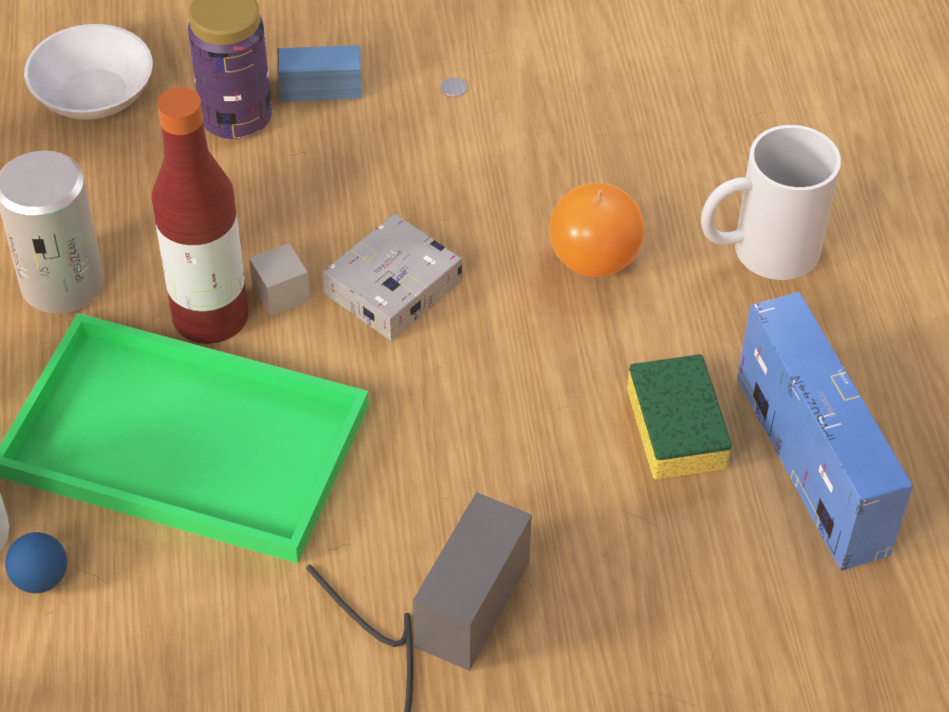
(1) Compare the depth of the box located at 822,431 and the jar located at 230,66; which is closer to the camera?
Solution: the box
(2) Compare the depth of the bottle located at 197,227 and pixel 838,60; which is closer to the camera?
Solution: the bottle located at 197,227
(3) Compare the depth of pixel 429,592 and pixel 272,253; which is closer to the camera?
Solution: pixel 429,592
(4) I want to know how far the bottle located at 197,227 is from pixel 454,523. (in m)
Solution: 0.28 m
